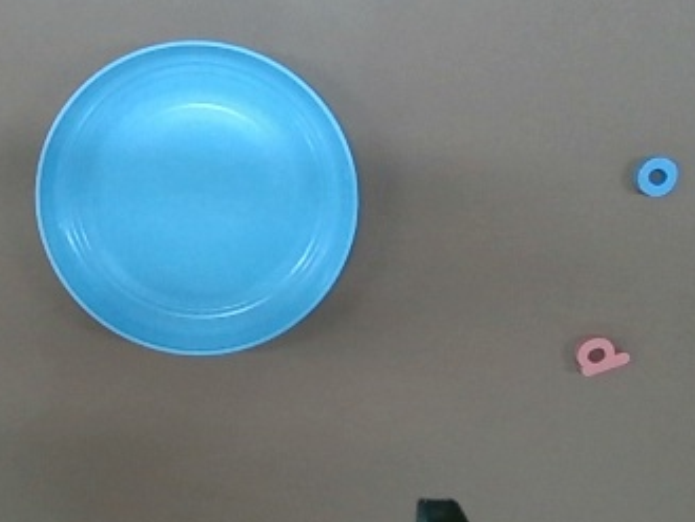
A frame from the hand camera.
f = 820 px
Query: Looking at this photo, what's the depth of the blue plate seen at (x=195, y=195) (cm)?
Result: It's roughly 51.1 cm from the lens.
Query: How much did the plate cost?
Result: The photo can't show what the plate cost.
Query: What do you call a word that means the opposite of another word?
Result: An antonym
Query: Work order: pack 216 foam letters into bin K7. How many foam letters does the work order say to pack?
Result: The work order says to pack 216 foam letters.
Query: what depth is the point at (x=129, y=400) at
(in cm)
Result: 55.3 cm, roughly.
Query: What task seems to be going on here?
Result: It looks like a gripper is about to pick up the small pieces, perhaps to put them on the plate.
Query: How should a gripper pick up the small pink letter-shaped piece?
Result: Gently pinch its sides
